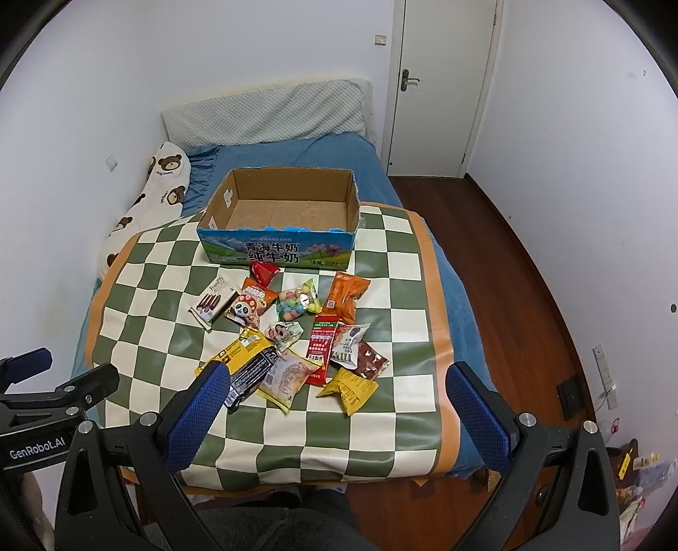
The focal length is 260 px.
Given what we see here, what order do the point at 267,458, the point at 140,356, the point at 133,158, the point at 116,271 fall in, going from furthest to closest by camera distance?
the point at 133,158 → the point at 116,271 → the point at 140,356 → the point at 267,458

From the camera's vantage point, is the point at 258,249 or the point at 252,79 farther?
the point at 252,79

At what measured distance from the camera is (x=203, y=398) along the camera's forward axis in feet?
0.300

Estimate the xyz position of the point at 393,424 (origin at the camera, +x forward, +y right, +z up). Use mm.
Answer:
(402, 97, -238)

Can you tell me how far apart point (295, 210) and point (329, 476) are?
2.071ft

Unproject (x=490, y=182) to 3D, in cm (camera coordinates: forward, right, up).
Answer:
(188.9, 134.3, 91.4)

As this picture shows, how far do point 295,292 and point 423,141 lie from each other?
79.92 inches

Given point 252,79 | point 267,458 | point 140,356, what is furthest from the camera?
point 252,79

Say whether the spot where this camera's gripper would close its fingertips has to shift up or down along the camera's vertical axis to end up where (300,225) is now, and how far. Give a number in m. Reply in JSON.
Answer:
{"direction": "up", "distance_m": 0.192}

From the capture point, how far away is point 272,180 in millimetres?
657

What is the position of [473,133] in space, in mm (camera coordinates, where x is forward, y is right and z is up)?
(1826, 1224, 1372)

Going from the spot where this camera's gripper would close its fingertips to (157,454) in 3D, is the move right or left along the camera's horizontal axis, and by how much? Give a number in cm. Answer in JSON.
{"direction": "left", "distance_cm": 5.6}

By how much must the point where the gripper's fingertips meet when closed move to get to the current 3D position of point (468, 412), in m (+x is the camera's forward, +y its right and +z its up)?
(-0.036, 0.055, -0.018)

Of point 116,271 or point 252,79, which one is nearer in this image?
point 116,271

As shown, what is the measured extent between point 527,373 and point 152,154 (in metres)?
2.768

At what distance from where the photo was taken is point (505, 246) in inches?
67.67

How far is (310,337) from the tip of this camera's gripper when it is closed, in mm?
382

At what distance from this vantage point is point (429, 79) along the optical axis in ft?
4.702

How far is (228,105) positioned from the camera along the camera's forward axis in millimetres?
1404

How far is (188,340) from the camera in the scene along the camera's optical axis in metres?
0.475

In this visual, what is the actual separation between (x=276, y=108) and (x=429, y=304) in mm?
1721

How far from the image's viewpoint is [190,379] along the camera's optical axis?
435mm

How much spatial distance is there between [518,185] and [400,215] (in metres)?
1.570

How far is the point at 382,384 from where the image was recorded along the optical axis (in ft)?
1.472

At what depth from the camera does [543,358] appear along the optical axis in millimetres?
1210

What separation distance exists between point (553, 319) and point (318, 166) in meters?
1.875

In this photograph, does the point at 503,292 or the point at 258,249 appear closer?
the point at 258,249
